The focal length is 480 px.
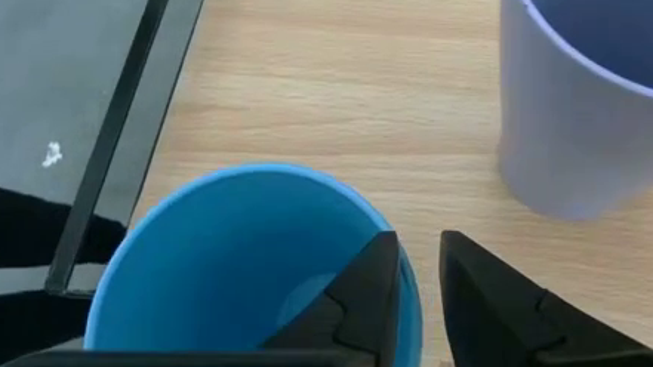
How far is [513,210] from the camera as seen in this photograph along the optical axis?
203 mm

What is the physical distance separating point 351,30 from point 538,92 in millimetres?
159

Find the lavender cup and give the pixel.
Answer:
[650,46]

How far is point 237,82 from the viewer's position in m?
0.26

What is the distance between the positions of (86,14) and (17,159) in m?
0.52

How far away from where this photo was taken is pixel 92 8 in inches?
64.90

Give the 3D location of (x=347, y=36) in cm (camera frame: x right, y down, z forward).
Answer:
(1.1, -7.8, 25.0)

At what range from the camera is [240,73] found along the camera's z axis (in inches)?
10.25

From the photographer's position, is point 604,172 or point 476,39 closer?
point 604,172

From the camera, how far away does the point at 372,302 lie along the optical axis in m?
0.07

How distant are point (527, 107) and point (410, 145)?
10.5 cm

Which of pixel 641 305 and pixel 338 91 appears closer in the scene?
pixel 641 305

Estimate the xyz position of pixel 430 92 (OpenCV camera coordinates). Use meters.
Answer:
(0.051, -0.045, 0.229)

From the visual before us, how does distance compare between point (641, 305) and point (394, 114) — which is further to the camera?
point (394, 114)

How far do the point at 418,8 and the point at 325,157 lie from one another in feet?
0.31

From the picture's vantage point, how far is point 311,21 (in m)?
0.26

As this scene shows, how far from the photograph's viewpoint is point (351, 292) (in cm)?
7.4

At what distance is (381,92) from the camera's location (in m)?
0.24
